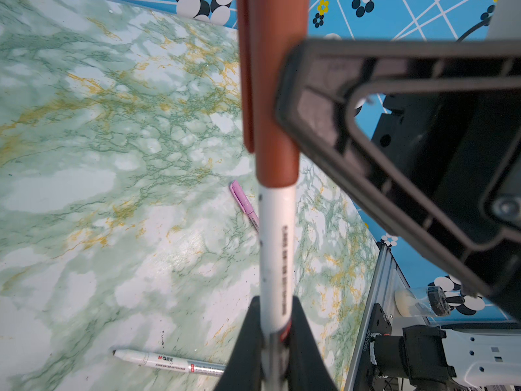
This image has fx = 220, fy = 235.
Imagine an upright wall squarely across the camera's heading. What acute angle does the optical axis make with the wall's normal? 45°.
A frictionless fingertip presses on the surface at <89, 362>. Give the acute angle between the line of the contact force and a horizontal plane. 90°.
